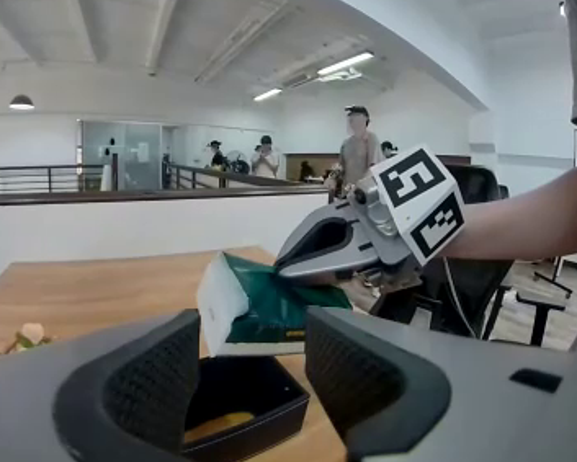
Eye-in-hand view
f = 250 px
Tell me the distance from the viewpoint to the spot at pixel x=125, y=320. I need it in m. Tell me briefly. Depth: 0.51m.
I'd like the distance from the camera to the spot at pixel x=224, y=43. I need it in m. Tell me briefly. Depth: 3.78m.
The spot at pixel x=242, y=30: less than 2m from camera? no
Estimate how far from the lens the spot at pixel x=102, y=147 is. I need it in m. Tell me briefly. Somewhere near 4.56m.
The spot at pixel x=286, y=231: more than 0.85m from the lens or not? yes
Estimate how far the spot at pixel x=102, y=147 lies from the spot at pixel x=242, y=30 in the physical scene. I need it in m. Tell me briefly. Roughly 4.20m in a straight line.
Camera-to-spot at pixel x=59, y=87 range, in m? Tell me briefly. 3.51m, roughly.
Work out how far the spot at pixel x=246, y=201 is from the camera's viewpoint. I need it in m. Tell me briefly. Roughly 1.06m.
